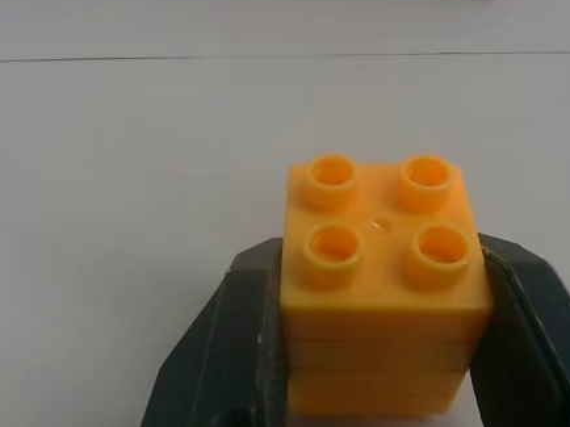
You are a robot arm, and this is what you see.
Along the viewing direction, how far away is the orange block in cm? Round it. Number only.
7

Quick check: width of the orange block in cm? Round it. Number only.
3

